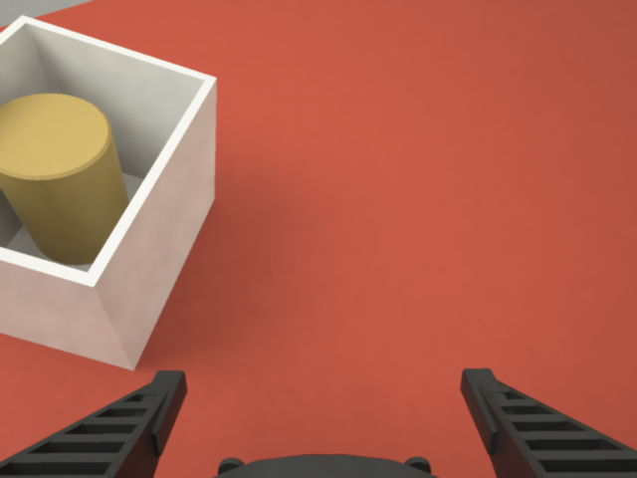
State the up/down offset of the bin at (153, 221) from the gripper's pointing line in the gripper's frame.
=> up: 0.039 meters
How much approach distance remains between the fingertips and the cylinder?
=> ~0.042 meters
Going by the picture from the wrist, should the gripper shift up or shift down to point at the surface at (353, 185)?
=> up
Along the tool's pointing axis, how far past the tip is the bin?
=> ~0.036 meters
If the end effector should aim straight at the cylinder, what in-plane move is needed?
=> left: 0.092 meters; up: 0.054 meters
Tell me the along-axis distance from the gripper's tips to the surface at (353, 185).
=> ~0.153 meters
